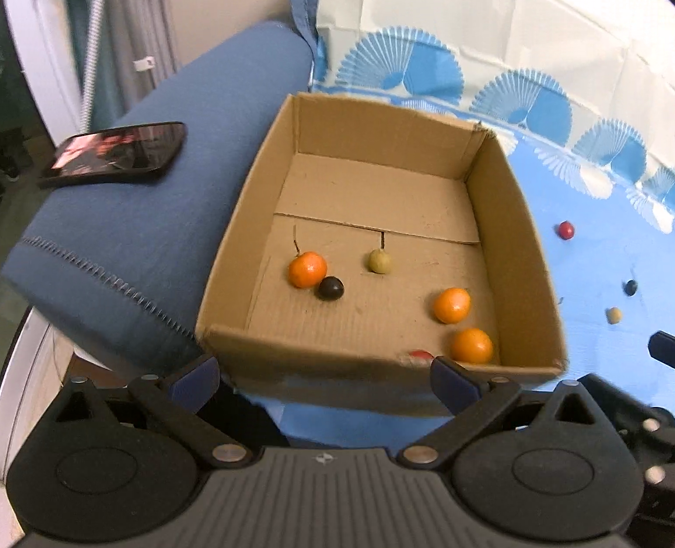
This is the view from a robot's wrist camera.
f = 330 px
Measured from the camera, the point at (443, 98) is 23.4 inches away.
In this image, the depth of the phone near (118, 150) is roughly 9.1 inches.
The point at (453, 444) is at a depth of 2.4 inches.
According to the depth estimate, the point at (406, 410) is 11.1 inches from the camera.
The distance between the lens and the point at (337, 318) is 12.6 inches.
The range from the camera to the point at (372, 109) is 15.3 inches.
